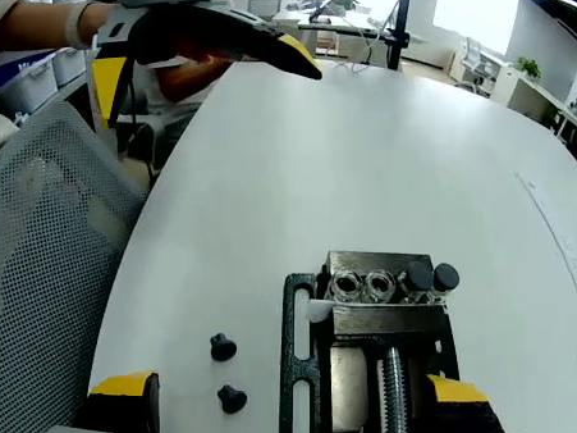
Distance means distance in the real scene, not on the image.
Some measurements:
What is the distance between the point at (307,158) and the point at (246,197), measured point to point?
99 mm
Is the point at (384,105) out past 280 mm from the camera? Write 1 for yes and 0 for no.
1
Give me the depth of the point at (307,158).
331 mm
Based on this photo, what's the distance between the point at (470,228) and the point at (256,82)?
476 mm
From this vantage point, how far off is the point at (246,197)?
280 mm
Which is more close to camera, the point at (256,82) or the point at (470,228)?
the point at (470,228)
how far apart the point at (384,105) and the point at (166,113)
745 mm
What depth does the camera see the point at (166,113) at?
861 mm
